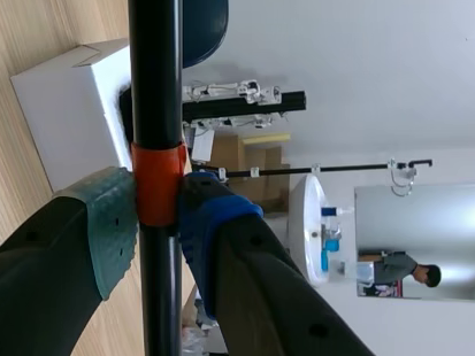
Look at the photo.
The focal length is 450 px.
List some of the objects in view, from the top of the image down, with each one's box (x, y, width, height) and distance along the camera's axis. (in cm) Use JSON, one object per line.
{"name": "white box", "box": [12, 39, 119, 153], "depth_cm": 34.5}
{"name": "white sink", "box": [288, 175, 40, 111], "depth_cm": 222.3}

